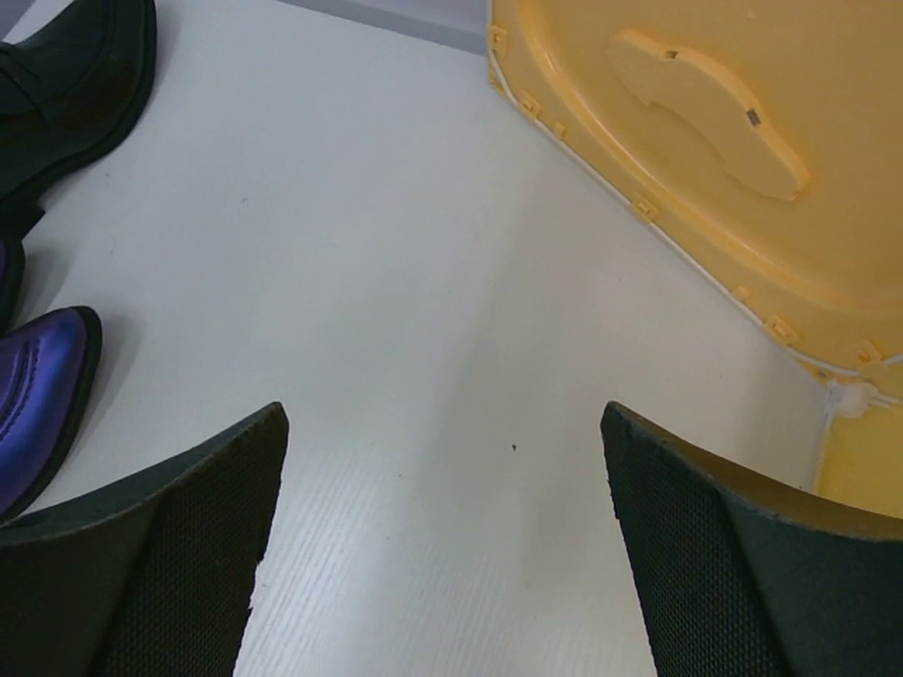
the purple shoe located at (48, 358) L/R - left
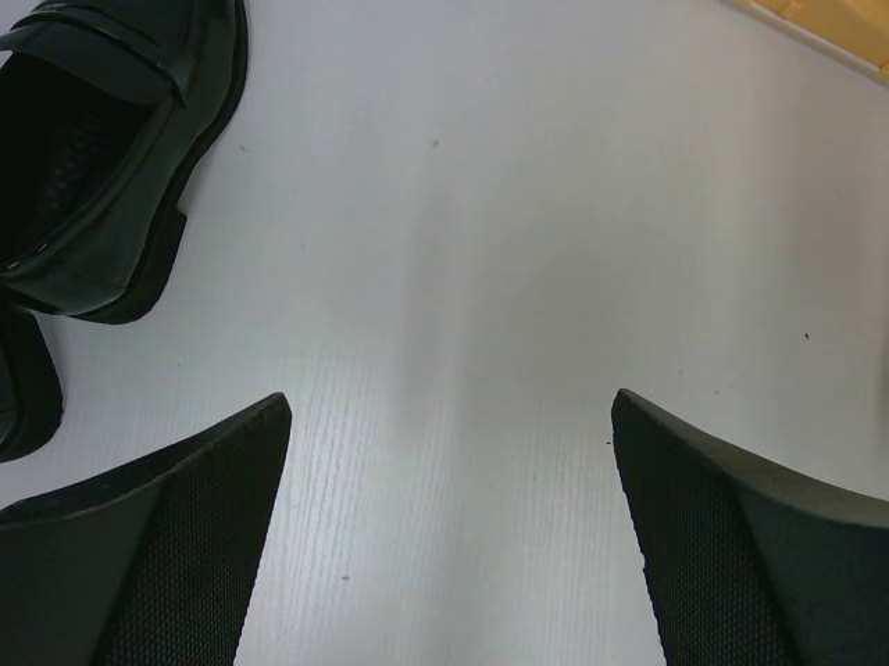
the glossy black shoe located at (121, 89) L/R - left
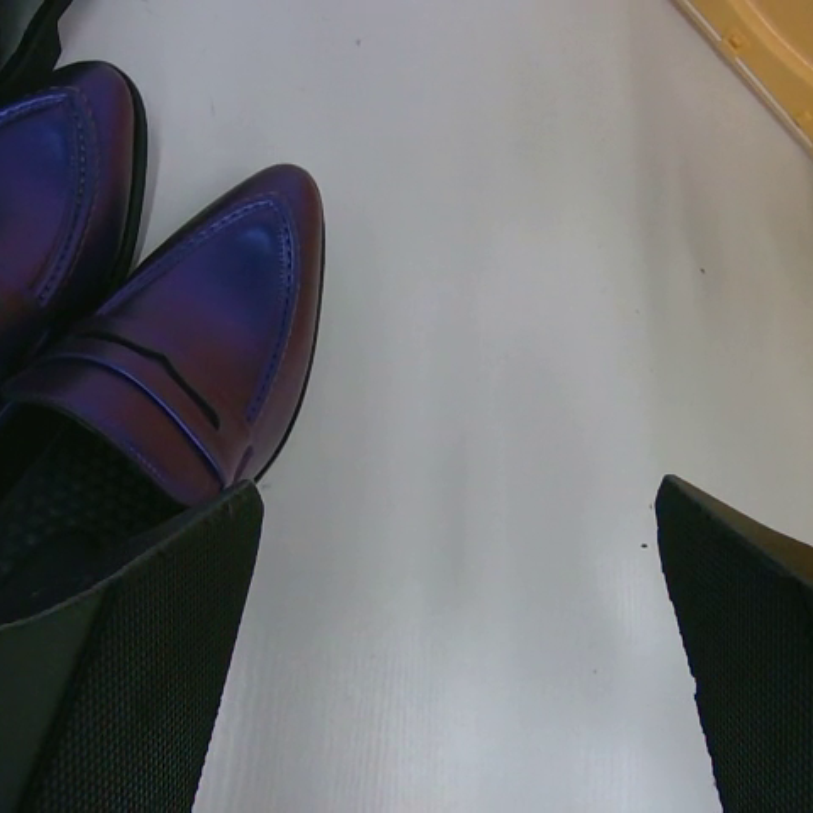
the purple shoe located at (27, 202) L/R - left
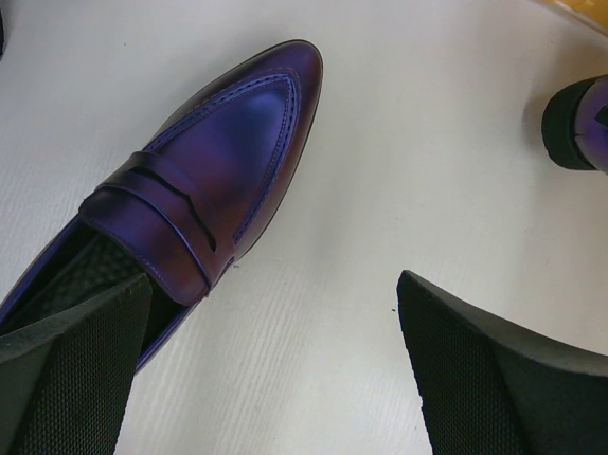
the purple shoe located at (576, 113) L/R - right
